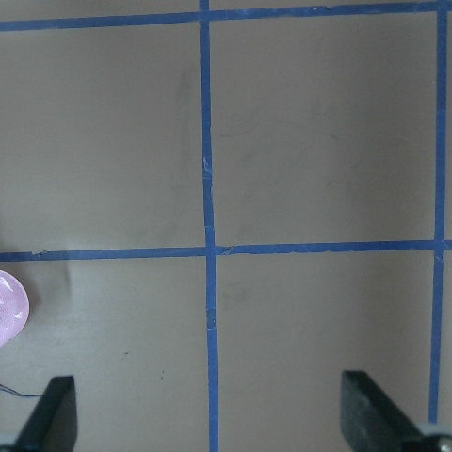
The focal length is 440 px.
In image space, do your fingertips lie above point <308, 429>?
Yes.
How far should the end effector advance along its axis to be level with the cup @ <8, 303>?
26.8 centimeters.
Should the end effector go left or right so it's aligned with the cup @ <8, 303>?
Left.
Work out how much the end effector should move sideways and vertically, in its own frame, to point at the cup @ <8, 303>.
Left by 17.6 centimeters, down by 4.9 centimeters.
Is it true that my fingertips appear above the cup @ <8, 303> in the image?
No.
